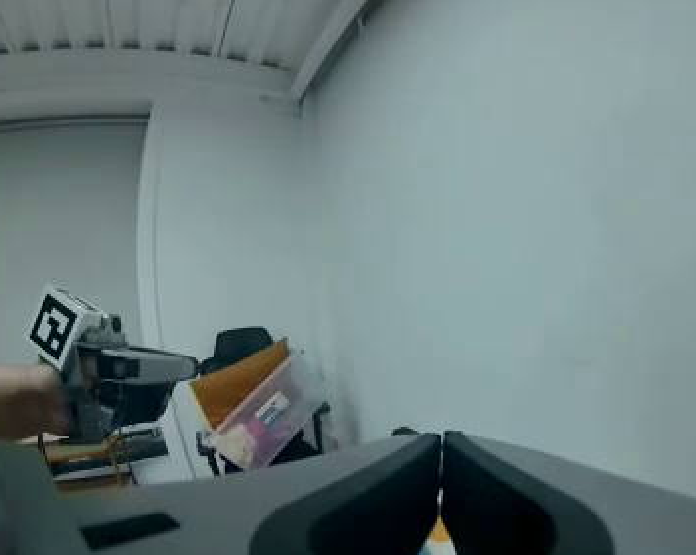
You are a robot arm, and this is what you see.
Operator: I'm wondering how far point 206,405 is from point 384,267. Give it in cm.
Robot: Around 104.9 cm, point to point.
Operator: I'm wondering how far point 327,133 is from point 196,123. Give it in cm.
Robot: Around 89.9 cm, point to point.
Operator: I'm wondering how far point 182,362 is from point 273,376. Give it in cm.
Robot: Around 117.8 cm, point to point.
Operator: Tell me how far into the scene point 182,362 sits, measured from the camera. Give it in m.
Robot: Roughly 0.317 m.
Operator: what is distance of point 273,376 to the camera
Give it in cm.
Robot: Depth: 142.0 cm.
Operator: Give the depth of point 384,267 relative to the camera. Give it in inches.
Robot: Estimated at 50.7 in.
